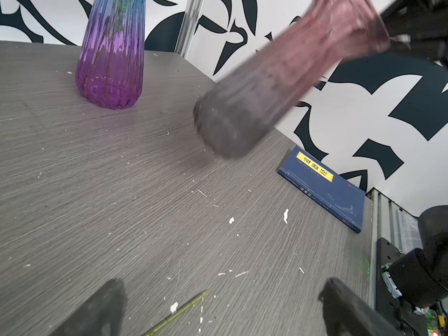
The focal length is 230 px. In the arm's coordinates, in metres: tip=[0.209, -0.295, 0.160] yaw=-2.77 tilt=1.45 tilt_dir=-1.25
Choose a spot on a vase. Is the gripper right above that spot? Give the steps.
Vase: pixel (109, 71)
Going straight down, the gripper lands: below the image
Offset right in the image ≈ -0.157 m
Offset up in the image ≈ 0.335 m
Image right, in the arm's axes = (cos(yaw), sin(yaw)) = (cos(-2.77), sin(-2.77)) = (-0.932, -0.363)
Image up, in the arm's axes = (-sin(yaw), cos(yaw)) = (0.363, -0.932)
Move = offset right * image right + offset up * image up = -0.157 * (-0.932, -0.363) + 0.335 * (0.363, -0.932) = (0.268, -0.255) m
New position = tip + move = (0.209, -0.295) + (0.268, -0.255) = (0.477, -0.550) m
Length of the move = sqrt(0.268^2 + (-0.255)^2) = 0.370 m
Lined up (within 0.02 m)? 0.370 >= 0.02, so no
